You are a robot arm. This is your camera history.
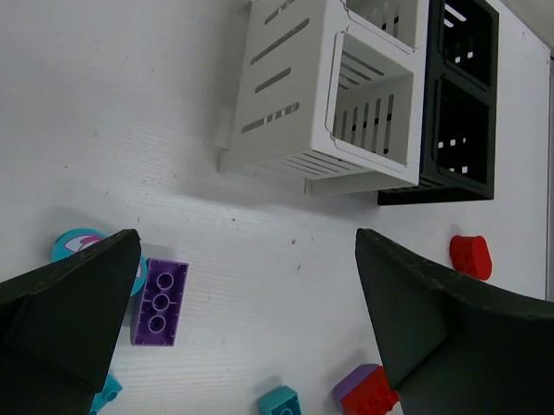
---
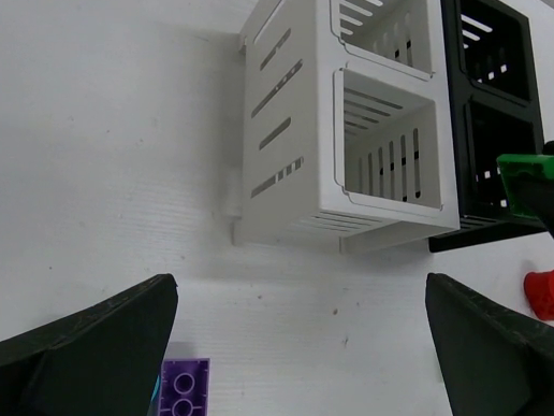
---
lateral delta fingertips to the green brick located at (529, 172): Something like 14.0 cm right.
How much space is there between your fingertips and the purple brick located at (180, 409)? About 17.7 cm.
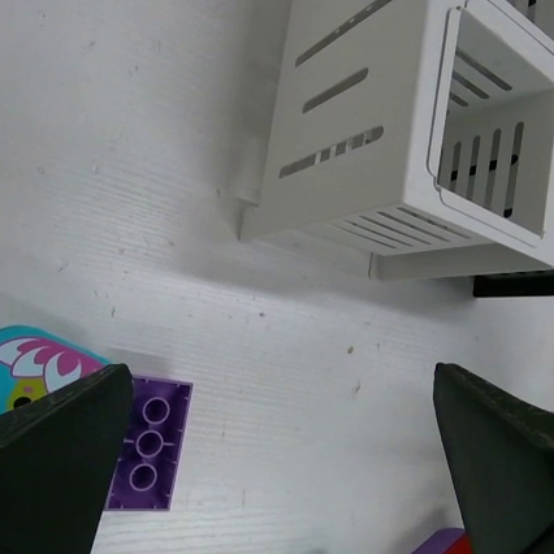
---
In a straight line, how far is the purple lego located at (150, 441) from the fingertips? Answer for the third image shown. The purple lego located at (150, 441) is 12.8 cm away.
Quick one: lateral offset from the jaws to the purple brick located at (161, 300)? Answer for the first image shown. Roughly 7.0 cm left.
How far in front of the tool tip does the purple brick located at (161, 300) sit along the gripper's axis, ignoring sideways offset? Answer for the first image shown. 3.3 cm more.
